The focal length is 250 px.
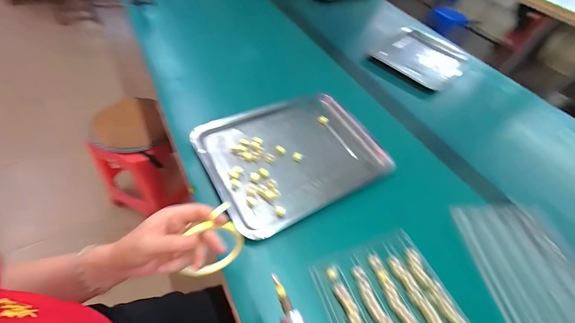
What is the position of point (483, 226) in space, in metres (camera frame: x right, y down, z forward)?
(0.422, 0.140, 0.530)

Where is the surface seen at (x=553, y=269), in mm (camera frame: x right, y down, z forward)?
(514, 208, 474)

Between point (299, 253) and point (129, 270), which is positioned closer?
point (129, 270)

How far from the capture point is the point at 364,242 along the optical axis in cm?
46.8

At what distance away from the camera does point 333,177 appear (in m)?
0.538

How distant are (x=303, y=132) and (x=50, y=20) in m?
2.598

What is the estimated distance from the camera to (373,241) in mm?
472

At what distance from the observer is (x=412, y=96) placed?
2.982 feet

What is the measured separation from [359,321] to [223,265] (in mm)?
218

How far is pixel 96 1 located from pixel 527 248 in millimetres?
2797

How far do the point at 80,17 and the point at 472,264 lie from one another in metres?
2.765

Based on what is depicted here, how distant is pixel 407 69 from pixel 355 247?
716 millimetres

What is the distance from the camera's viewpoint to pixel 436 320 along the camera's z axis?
38.1 cm

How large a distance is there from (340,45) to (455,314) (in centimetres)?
124.4

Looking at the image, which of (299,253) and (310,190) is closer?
(299,253)

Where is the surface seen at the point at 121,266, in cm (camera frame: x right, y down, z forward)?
(-19.5, 12.4, 28.8)

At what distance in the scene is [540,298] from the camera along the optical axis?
0.454 m

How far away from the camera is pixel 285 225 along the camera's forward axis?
437 mm

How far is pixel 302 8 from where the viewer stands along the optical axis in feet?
3.883

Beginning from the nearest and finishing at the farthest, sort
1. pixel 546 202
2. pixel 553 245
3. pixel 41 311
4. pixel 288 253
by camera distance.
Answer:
pixel 41 311, pixel 288 253, pixel 553 245, pixel 546 202

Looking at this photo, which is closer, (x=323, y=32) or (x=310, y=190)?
(x=310, y=190)

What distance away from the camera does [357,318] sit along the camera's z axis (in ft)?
1.196

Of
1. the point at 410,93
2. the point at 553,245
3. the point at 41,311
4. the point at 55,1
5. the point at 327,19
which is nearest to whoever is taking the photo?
the point at 41,311
